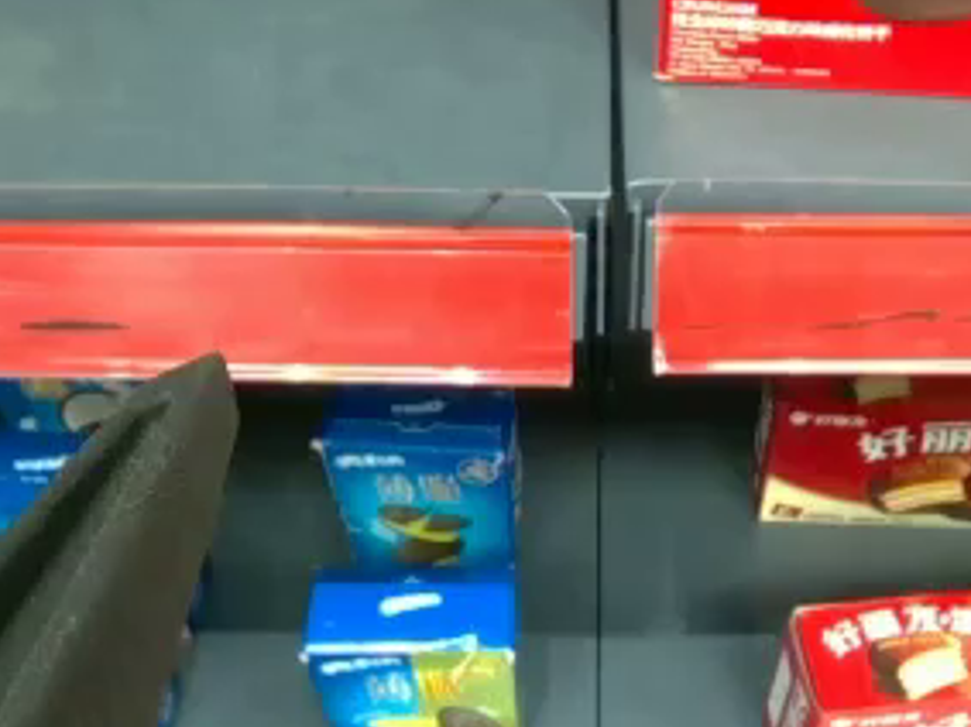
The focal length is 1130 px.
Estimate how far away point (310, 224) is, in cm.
27.9
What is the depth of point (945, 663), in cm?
53.9
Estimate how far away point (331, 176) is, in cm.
28.1
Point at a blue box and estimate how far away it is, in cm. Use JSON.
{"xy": [416, 447], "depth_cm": 57.9}
